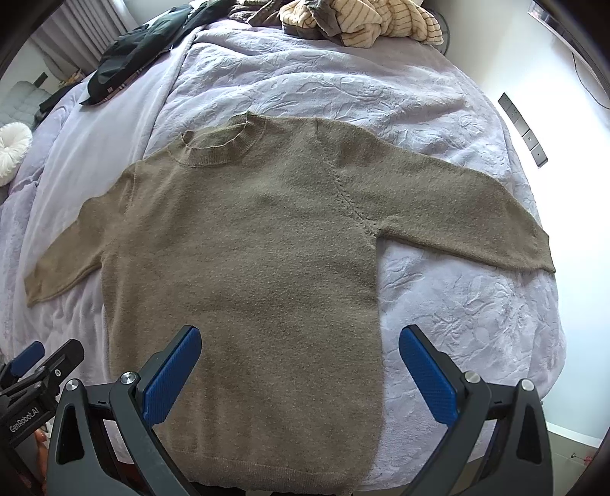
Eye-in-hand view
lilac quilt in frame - yes
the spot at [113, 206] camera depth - 31 cm
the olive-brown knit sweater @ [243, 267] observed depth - 27 cm
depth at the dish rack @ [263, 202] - dish rack not found
